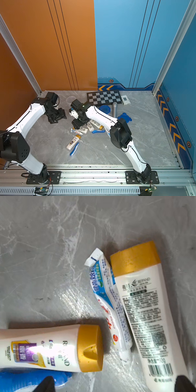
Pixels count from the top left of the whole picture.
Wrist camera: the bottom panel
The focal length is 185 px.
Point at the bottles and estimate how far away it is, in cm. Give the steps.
Pixel: (145, 319)
Endpoints: (129, 326), (171, 315)
Apparent span = sqrt((171 - 129)**2 + (326 - 315)**2) = 43 px
Real span ~ 3.5 cm
Distance = focal length * real span / apparent span = 185 * 3.5 / 43 = 15.1 cm
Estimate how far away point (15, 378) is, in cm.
20.9
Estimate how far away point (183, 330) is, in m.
0.17
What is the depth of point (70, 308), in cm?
19.4
